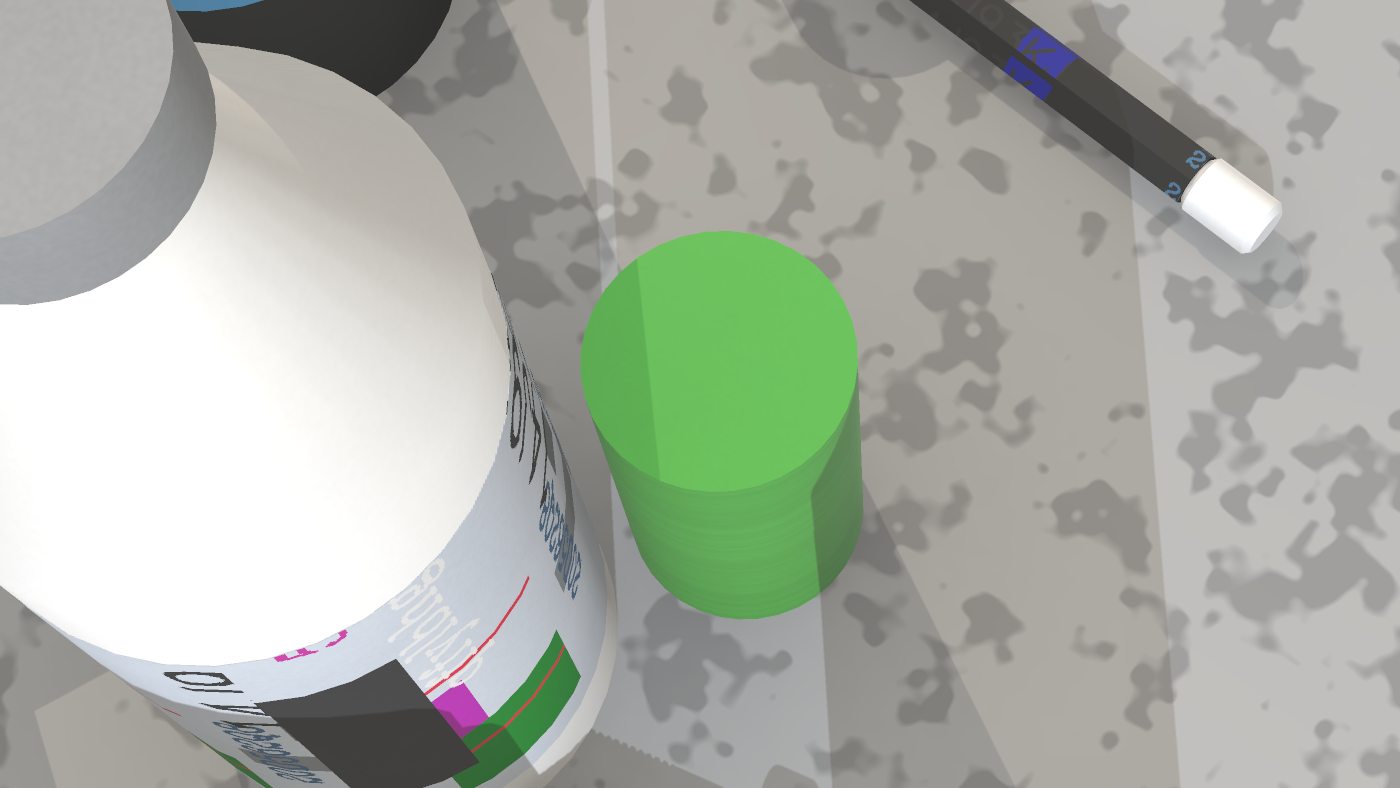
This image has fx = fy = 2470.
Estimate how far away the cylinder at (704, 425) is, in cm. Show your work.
Real size ≈ 3.3 cm
Opposite edges: (596, 430), (859, 420)
Size in the image = √((859 - 596)² + (430 - 420)²) = 263 px
Distance from the camera = focal length × real size / size in the image = 2470 × 3.3 / 263 = 31.0 cm
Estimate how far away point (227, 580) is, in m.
0.23
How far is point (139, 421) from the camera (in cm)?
21.6
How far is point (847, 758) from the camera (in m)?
0.35
